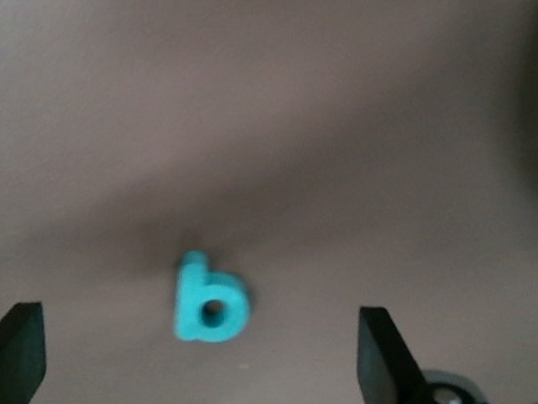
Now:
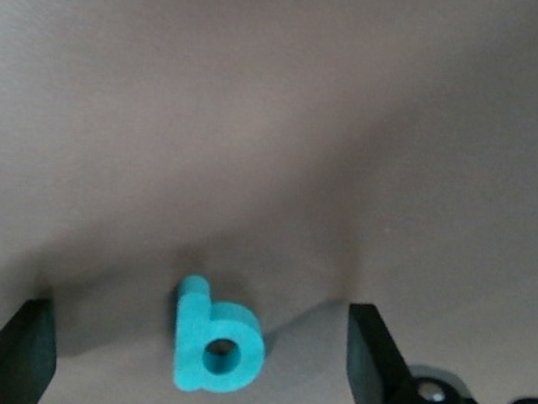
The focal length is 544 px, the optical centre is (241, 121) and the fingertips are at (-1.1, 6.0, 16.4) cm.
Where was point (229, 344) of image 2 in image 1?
[221, 304]
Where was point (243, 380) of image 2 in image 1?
[231, 333]
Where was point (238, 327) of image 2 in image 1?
[229, 292]
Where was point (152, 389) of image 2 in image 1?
[156, 335]
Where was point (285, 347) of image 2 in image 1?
[265, 308]
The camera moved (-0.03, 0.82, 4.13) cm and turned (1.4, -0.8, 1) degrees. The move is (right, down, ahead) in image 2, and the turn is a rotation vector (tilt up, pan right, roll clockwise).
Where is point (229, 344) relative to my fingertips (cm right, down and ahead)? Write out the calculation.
In image 1: (221, 304)
Lens distortion: small
Corrected for the turn = (221, 304) rotated by (-1.4, 0.8, -1) degrees = (232, 319)
Shift in y = 319 − 344 = -25 px
Pixels from centre = 319 − 121 = 198 px
Depth = (focal length × move down − pixels from centre × move ahead) ÷ shift = (544 × 0.82 − 198 × 4.13) ÷ (-25) = (446.08 − 817.74) ÷ (-25) = -371.66 ÷ (-25) = 14.9 cm
Right of the camera = (x − centre x) × depth ÷ focal length = (229 − 241) × 14.9 ÷ 544 = -0.3 cm
Down from the camera = (y − centre y) × depth ÷ focal length = (344 − 121) × 14.9 ÷ 544 = 6.1 cm
Offset = (right, down, depth) − fingertips = (-0.3, 6.1, 14.9) − (-1.1, 6.0, 16.4) = (0.8, 0.1, -1.5) cm
Between the fingers? yes
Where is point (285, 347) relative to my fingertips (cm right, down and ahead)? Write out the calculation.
In image 1: (265, 308)
Lens distortion: small
Corrected for the turn = (265, 308) rotated by (-1.4, 0.8, -1) degrees = (276, 323)
Shift in y = 323 − 347 = -24 px
Pixels from centre = 323 − 121 = 202 px
Depth = (focal length × move down − pixels from centre × move ahead) ÷ shift = (544 × 0.82 − 202 × 4.13) ÷ (-24) = (446.08 − 834.26) ÷ (-24) = -388.18 ÷ (-24) = 16.2 cm
Right of the camera = (x − centre x) × depth ÷ focal length = (285 − 241) × 16.2 ÷ 544 = 1.3 cm
Down from the camera = (y − centre y) × depth ÷ focal length = (347 − 121) × 16.2 ÷ 544 = 6.7 cm
Offset = (right, down, depth) − fingertips = (1.3, 6.7, 16.2) − (-1.1, 6.0, 16.4) = (2.4, 0.7, -0.2) cm
Between the fingers? maybe
